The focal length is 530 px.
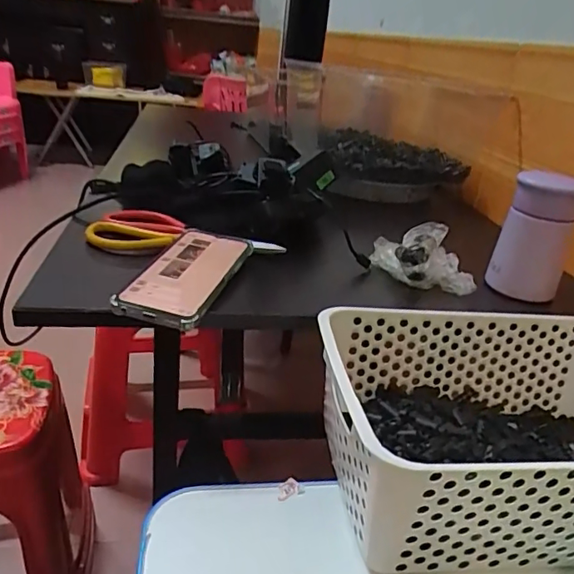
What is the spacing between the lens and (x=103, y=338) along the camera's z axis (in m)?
1.464

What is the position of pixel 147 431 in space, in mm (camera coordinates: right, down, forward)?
(-307, 318, 1169)

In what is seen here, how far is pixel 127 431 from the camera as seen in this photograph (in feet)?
3.873

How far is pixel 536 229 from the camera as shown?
1.848ft

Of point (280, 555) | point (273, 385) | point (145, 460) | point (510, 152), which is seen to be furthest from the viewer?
point (273, 385)

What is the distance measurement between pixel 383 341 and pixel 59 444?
2.526 feet

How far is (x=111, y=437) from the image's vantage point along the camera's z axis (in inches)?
46.90

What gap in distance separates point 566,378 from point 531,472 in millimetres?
265

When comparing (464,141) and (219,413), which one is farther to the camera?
(464,141)

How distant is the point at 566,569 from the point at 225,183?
52.0 cm

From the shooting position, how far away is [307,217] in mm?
664

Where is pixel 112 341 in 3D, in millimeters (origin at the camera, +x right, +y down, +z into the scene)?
(-481, 150, 1462)

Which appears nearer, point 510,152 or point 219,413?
point 219,413

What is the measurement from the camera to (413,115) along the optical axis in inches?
46.05

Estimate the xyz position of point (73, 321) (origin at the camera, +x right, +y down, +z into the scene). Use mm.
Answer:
(-182, 29, 451)

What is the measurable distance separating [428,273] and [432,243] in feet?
0.151

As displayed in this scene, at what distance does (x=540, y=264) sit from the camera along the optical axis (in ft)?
1.907

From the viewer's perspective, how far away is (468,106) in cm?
111.1

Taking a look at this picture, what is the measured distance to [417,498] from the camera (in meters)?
0.323

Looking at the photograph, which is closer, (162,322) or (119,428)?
(162,322)

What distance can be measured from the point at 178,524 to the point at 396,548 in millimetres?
155

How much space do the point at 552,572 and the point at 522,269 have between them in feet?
1.034

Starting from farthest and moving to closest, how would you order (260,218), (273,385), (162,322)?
1. (273,385)
2. (260,218)
3. (162,322)
